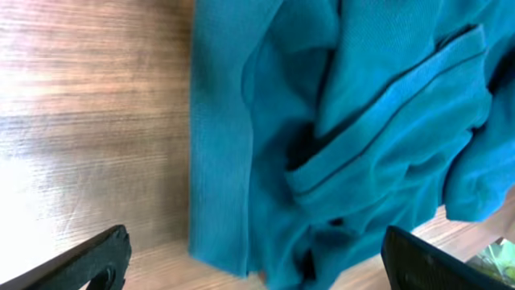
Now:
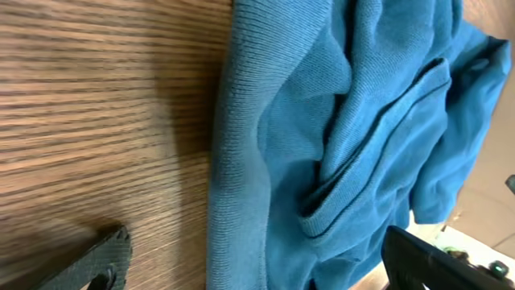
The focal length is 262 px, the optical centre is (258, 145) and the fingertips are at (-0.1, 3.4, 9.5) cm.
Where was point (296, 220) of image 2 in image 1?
[283, 175]
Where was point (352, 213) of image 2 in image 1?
[345, 179]
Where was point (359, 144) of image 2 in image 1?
[359, 110]
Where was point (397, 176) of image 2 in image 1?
[408, 150]
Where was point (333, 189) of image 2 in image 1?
[322, 148]
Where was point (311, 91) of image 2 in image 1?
[296, 43]
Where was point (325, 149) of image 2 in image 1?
[317, 108]
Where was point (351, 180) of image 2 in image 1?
[344, 143]
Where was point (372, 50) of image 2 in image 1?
[361, 0]
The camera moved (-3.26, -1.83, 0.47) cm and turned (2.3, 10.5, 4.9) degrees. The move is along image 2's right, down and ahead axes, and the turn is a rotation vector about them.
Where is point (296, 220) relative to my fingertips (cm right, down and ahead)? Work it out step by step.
In image 1: (283, 175)
Lens distortion: small
Without the rotation = (283, 175) rotated by (-2.3, -10.5, -4.9) degrees = (238, 185)
Disparity in x = 238 - 296 = -58 px
Pixels from centre = 238 - 258 = -20 px
Depth = (focal length × move right - pixels from centre × move ahead) / disparity = (262 × (-3.26) - (-20) × 0.47) / (-58) = (-854.12 - (-9.4)) / (-58) = -844.72 / (-58) = 14.6 cm
Right of the camera = (x - centre x) × depth / focal length = (296 - 258) × 14.6 / 262 = 2.1 cm
Down from the camera = (y - centre y) × depth / focal length = (220 - 145) × 14.6 / 262 = 4.2 cm
Offset = (right, down, depth) - fingertips = (2.1, 4.2, 14.6) - (-0.1, 3.4, 9.5) = (2.2, 0.8, 5.1) cm
Between the fingers? no
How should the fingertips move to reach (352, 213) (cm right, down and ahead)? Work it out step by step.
In image 1: (345, 179)
Lens distortion: small
Without the rotation = (345, 179) rotated by (-2.3, -10.5, -4.9) degrees = (297, 183)
Disparity in x = 297 - 352 = -55 px
Pixels from centre = 297 - 258 = 39 px
Depth = (focal length × move right - pixels from centre × move ahead) / disparity = (262 × (-3.26) - 39 × 0.47) / (-55) = (-854.12 - 18.33) / (-55) = -872.45 / (-55) = 15.9 cm
Right of the camera = (x - centre x) × depth / focal length = (352 - 258) × 15.9 / 262 = 5.7 cm
Down from the camera = (y - centre y) × depth / focal length = (213 - 145) × 15.9 / 262 = 4.1 cm
Offset = (right, down, depth) - fingertips = (5.7, 4.1, 15.9) - (-0.1, 3.4, 9.5) = (5.8, 0.7, 6.4) cm
Between the fingers? no
